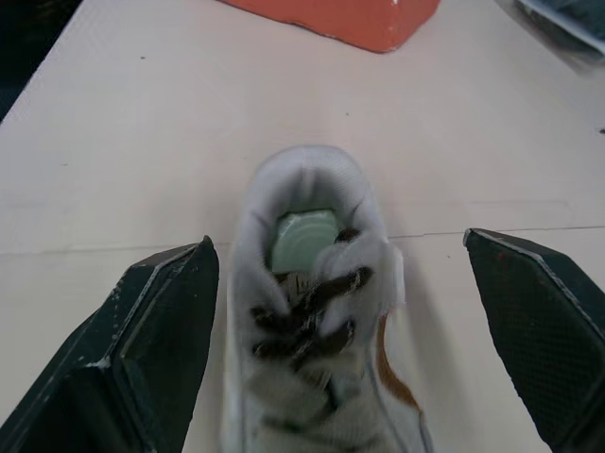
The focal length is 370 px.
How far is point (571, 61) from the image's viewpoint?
273 mm

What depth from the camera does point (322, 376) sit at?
8.8cm

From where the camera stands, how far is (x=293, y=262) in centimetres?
10.6

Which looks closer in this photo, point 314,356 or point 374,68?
point 314,356

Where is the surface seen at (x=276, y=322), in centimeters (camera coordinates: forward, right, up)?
(9.7, -0.7, -2.6)

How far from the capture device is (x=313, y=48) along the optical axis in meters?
0.263

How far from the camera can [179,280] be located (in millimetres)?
74

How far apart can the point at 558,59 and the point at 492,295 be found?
27.1 cm

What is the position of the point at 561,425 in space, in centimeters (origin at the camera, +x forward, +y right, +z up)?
(6.6, 4.6, -3.7)

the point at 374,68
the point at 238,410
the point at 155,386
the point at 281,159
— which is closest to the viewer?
the point at 155,386

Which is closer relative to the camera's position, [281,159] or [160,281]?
[160,281]

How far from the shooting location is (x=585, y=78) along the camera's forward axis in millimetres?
261

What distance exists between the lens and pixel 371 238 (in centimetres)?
10.1

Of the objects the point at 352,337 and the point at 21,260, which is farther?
the point at 21,260

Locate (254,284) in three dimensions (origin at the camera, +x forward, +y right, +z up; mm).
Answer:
(101, -14, -17)

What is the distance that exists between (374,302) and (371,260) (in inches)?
0.42

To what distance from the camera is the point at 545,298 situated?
0.226 feet

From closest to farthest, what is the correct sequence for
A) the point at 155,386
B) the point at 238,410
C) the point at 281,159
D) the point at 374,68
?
the point at 155,386 → the point at 238,410 → the point at 281,159 → the point at 374,68

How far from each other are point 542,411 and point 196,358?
0.071 meters

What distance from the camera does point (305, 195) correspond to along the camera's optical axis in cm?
12.2

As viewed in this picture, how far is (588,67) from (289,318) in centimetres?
30.7

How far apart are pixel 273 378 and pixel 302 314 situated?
1.7cm

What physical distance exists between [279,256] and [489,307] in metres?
0.057
